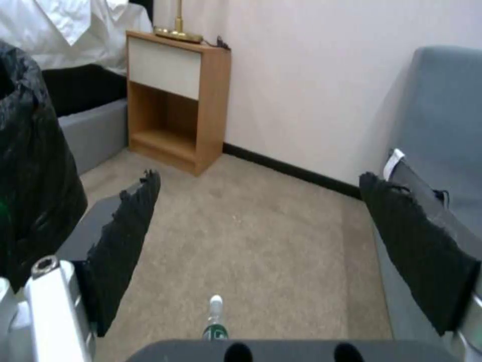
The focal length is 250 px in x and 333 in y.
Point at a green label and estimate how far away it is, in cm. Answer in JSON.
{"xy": [216, 328], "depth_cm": 52.6}
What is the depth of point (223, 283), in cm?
70.8
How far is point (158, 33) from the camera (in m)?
1.091
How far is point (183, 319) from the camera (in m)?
0.603
